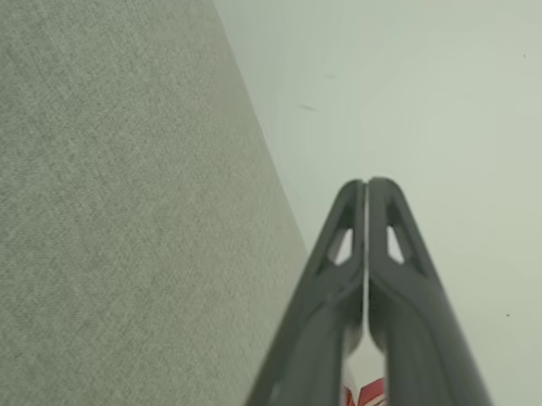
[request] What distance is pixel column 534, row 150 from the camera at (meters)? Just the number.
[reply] 0.536
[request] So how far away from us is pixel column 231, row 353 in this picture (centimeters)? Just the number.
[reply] 35.8
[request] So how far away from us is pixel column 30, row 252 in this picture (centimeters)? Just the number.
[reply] 20.1
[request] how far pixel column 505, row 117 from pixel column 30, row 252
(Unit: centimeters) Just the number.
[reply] 47.6
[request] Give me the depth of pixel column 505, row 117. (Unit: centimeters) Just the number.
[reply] 52.7
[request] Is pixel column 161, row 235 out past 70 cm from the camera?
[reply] No
